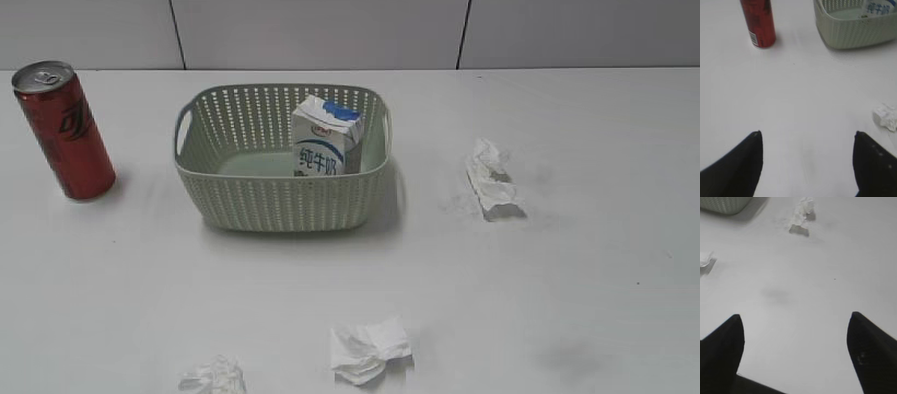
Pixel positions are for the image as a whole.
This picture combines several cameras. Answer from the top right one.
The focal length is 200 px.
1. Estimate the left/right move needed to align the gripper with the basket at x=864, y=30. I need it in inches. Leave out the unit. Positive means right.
4.4
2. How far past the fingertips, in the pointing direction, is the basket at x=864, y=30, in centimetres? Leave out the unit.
30.6
